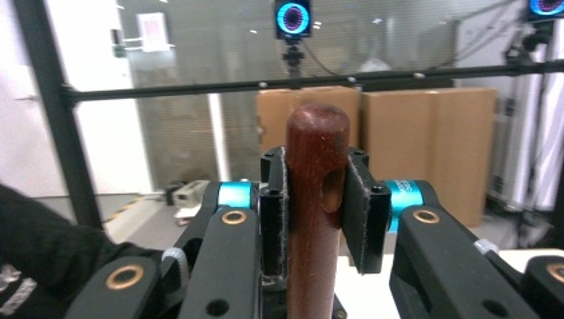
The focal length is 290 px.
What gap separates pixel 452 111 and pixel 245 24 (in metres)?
1.707

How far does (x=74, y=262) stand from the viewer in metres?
0.375

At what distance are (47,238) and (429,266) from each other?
461 mm

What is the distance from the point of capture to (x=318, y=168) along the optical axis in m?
0.092

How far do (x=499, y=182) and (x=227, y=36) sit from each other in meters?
2.316

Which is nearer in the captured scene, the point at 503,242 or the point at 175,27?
the point at 503,242

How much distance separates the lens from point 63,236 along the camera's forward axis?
1.254ft

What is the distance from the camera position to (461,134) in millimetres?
1747

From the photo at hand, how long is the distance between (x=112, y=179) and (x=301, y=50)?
2.554m

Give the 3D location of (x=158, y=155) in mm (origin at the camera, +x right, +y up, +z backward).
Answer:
(-1168, 38, -2743)

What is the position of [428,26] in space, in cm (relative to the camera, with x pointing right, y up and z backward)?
(118.8, 108.5, -234.0)

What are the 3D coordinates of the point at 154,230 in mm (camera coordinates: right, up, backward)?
(-936, -521, -2125)

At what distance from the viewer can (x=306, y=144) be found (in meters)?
0.090

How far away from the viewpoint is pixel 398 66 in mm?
2432

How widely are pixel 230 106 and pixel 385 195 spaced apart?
2.596m

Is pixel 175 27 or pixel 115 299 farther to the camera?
pixel 175 27

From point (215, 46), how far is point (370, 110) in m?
1.489

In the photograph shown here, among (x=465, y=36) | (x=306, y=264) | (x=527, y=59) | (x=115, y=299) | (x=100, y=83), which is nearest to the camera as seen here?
(x=115, y=299)

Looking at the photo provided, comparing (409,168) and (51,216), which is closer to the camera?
(51,216)

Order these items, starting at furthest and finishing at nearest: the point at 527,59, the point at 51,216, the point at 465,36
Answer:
the point at 465,36
the point at 527,59
the point at 51,216

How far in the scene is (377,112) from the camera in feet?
5.586

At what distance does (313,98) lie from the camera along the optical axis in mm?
1355

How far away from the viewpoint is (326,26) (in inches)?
92.96
